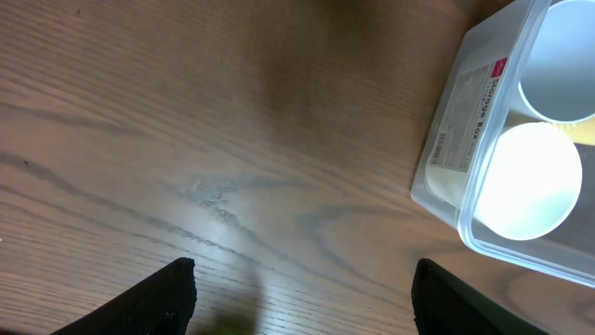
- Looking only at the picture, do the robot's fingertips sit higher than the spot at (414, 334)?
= yes
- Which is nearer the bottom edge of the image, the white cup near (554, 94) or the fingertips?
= the fingertips
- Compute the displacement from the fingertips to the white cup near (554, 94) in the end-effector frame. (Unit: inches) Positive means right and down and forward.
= [7.2, -1.0, 5.8]
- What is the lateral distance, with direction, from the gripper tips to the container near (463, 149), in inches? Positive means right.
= 4.2
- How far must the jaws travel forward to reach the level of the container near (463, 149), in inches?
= 4.6
